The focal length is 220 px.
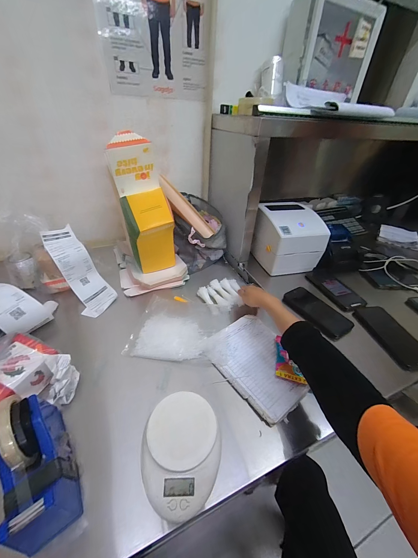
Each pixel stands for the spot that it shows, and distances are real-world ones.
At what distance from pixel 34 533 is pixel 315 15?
3.846 feet

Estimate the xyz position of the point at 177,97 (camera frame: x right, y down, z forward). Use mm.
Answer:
(-97, -563, 684)

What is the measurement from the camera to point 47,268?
0.569 meters

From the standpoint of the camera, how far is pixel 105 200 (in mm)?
774

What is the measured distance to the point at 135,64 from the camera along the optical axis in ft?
1.983

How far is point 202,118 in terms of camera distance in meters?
0.734

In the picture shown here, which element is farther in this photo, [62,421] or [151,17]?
[151,17]

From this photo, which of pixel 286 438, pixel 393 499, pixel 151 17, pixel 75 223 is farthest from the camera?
pixel 75 223

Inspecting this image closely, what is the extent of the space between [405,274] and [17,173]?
126.4 centimetres

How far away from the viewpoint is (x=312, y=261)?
704 millimetres

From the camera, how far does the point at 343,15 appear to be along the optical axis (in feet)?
2.081

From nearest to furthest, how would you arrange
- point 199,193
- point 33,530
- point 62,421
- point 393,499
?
point 393,499 < point 33,530 < point 62,421 < point 199,193

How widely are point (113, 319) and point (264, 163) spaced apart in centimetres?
67.1

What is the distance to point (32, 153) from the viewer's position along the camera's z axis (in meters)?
0.637

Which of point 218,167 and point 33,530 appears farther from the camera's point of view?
point 218,167

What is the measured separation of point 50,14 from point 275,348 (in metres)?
0.912

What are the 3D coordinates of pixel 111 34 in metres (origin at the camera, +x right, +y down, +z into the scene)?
(-0.246, -0.616, 0.556)

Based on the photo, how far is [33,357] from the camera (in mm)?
404

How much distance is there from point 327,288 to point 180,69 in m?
0.775

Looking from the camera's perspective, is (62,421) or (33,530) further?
(62,421)

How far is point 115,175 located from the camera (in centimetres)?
53.4

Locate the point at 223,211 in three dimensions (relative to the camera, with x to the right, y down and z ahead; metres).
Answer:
(0.051, -0.245, 0.801)

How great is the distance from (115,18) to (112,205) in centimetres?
46.7
